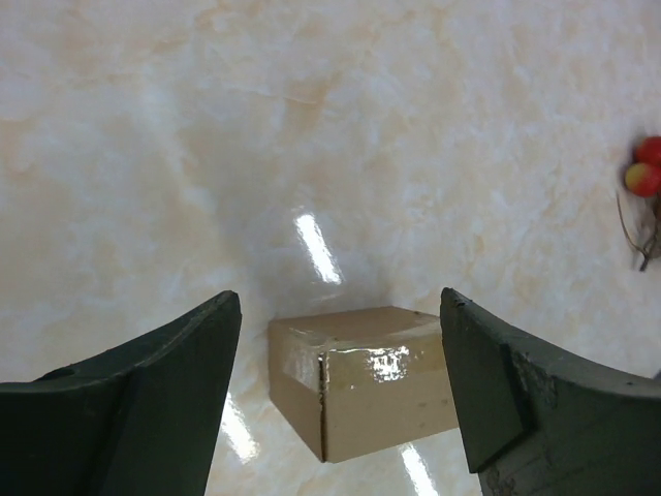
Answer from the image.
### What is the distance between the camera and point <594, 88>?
It's 46.7 cm away.

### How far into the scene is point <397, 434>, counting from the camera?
23.0 cm.

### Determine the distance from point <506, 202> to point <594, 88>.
Straight line: 20.0 cm.

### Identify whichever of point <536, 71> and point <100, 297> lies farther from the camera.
It's point <536, 71>.

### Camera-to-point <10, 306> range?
Approximately 23.8 cm.

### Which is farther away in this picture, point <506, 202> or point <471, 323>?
Point <506, 202>, it's more distant.

